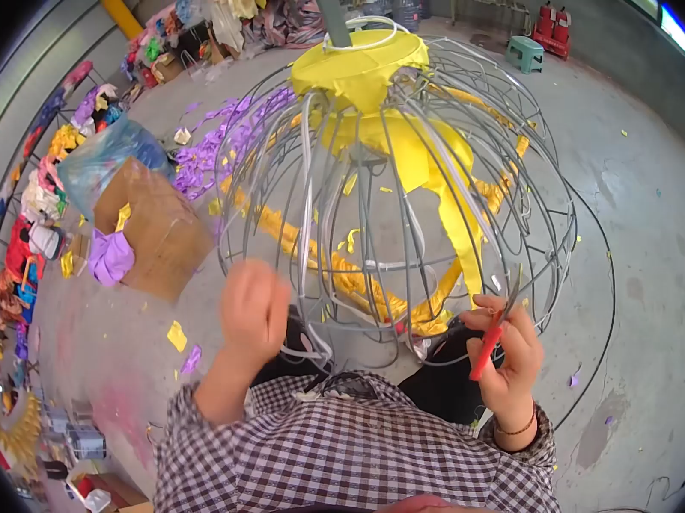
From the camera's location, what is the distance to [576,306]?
2.526ft

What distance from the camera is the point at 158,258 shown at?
1085mm

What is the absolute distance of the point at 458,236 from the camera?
359 mm

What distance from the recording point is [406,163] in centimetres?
36.2

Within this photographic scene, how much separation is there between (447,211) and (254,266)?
267 millimetres

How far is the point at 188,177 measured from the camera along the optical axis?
161.0 cm

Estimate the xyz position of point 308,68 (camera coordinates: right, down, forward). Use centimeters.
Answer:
(-5.0, -26.4, 30.0)

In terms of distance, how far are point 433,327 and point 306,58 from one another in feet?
1.693

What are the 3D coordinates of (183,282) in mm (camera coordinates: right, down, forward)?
(-918, 142, 1323)

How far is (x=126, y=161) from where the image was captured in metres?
1.068

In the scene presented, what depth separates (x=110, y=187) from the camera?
114.3 cm

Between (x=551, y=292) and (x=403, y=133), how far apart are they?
0.316m

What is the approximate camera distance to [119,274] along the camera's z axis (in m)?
0.856

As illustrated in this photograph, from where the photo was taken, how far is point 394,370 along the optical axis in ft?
2.896

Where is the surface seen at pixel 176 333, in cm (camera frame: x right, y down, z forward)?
(-88.8, 40.0, 116.1)
